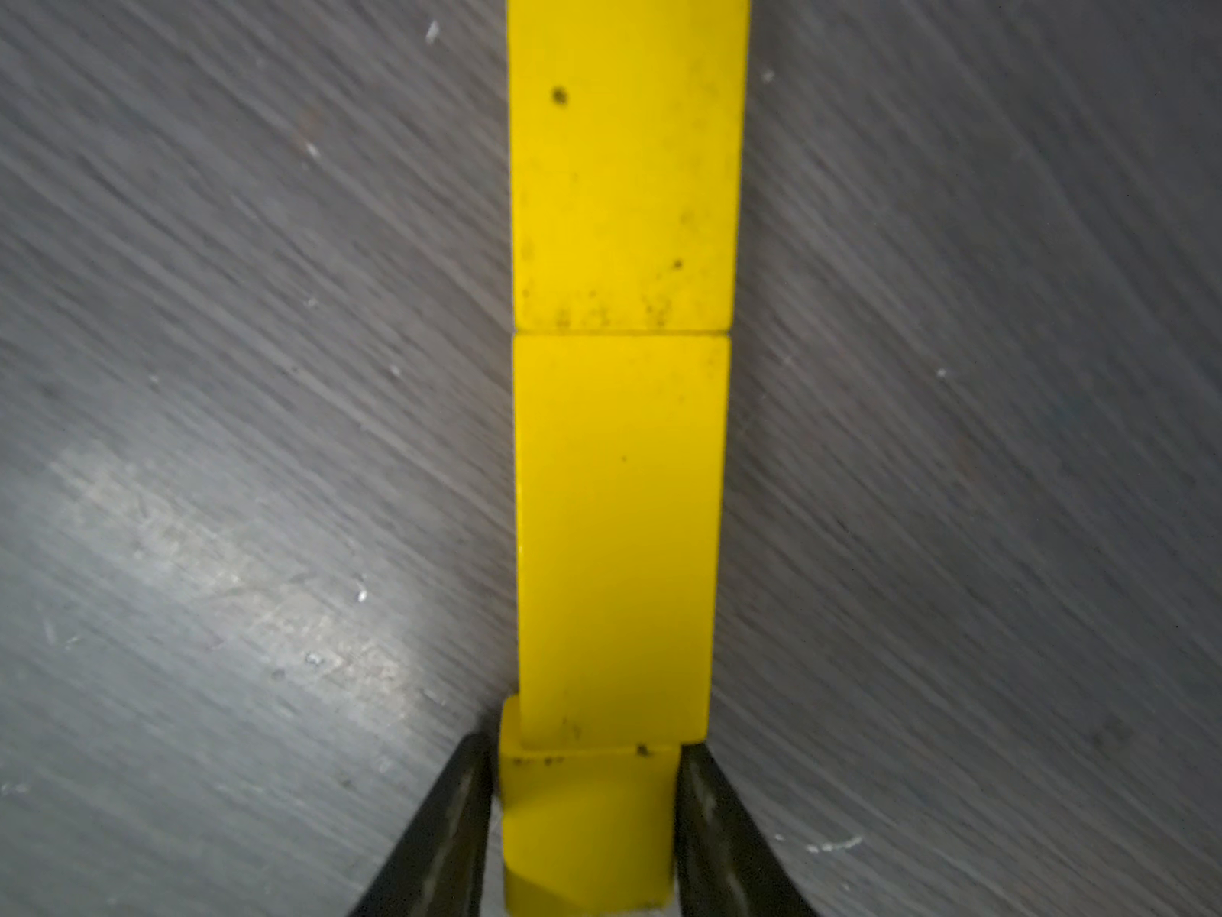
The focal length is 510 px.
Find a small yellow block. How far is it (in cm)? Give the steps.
Position in the image: (585, 832)
Edges: (502, 805), (673, 814)
Size in pixels = sqrt((673 - 502)^2 + (814 - 805)^2) = 171 px
True size ≈ 2.7 cm
Distance from the camera = focal length * true size / size in pixels = 510 * 2.7 / 171 = 8.1 cm
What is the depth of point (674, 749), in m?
0.081
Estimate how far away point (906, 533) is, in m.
0.093
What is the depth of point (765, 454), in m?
0.089
